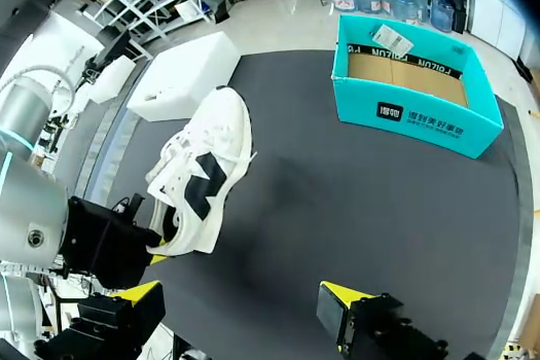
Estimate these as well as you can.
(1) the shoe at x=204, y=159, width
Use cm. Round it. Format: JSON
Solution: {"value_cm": 12}
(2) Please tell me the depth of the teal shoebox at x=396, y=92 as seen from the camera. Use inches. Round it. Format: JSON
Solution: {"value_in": 11}
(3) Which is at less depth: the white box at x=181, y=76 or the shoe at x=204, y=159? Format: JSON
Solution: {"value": "shoe"}
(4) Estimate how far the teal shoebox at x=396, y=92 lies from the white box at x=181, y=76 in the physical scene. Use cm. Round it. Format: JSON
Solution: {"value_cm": 61}
